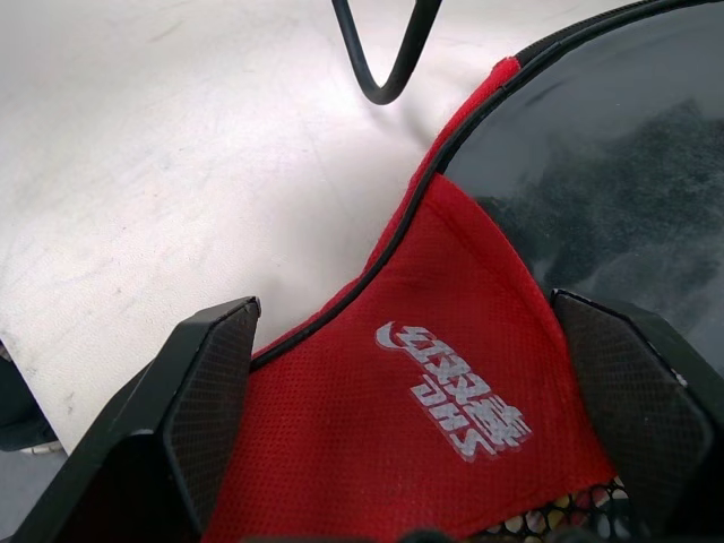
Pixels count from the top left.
<question>Guess how far the spot at (380, 423) is from the lens. Measure in inches.</question>
<answer>Estimated at 3.6 in.</answer>
<question>Need the farther of the spot at (182, 26) and the spot at (35, 167) from the camera.</question>
<answer>The spot at (182, 26).</answer>
<question>Hey, which is nearer the camera, the spot at (523, 450) or the spot at (28, 380)?</question>
<answer>The spot at (523, 450) is nearer.</answer>
<question>What's the camera's distance to the spot at (178, 442) in inches?</question>
<answer>2.4 in, roughly.</answer>
